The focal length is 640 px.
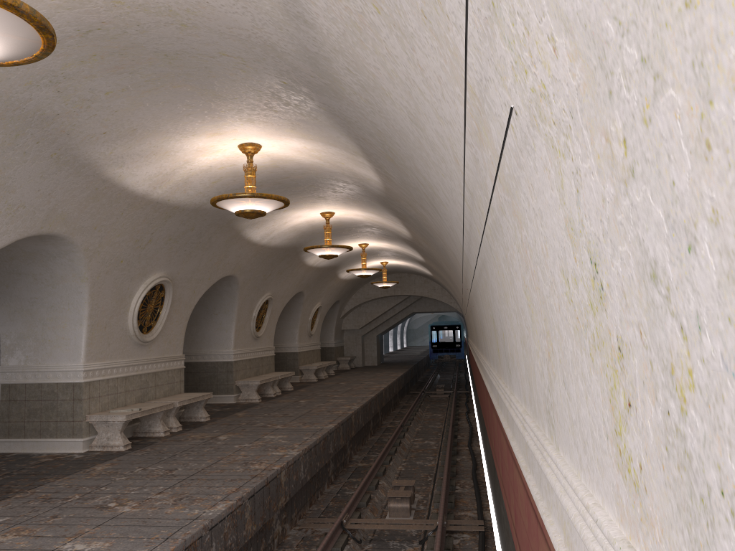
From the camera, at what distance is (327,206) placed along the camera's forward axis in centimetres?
1237

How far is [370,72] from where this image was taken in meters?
3.69

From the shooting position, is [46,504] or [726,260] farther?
[46,504]

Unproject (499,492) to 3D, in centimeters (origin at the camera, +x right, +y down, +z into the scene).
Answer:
(154, 254, 746)

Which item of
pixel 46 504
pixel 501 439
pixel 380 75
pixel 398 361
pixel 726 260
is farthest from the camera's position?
pixel 398 361

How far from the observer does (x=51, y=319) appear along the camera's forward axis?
911 centimetres

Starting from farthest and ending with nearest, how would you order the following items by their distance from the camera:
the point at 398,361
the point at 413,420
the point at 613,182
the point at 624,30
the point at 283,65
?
the point at 398,361 → the point at 413,420 → the point at 283,65 → the point at 613,182 → the point at 624,30

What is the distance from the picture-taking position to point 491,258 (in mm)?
3042

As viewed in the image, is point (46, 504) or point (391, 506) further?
point (391, 506)

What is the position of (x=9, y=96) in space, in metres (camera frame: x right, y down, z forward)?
(-3.12, -1.56, 5.55)

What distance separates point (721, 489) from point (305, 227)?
13.6 m

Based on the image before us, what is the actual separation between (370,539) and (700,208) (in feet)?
28.2

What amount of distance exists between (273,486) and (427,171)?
4369 mm

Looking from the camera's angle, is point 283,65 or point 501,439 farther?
point 283,65

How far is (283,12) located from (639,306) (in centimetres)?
366

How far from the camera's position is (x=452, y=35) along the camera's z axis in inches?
64.8

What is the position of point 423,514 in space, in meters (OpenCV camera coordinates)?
(0.82, 3.53, 9.43)

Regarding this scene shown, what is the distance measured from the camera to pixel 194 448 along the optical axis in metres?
8.95

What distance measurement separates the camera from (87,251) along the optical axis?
846 centimetres

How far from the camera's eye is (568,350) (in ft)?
4.42

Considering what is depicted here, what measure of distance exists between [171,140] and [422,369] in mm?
30530

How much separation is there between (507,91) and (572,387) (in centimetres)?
63

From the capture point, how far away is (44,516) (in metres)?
5.70
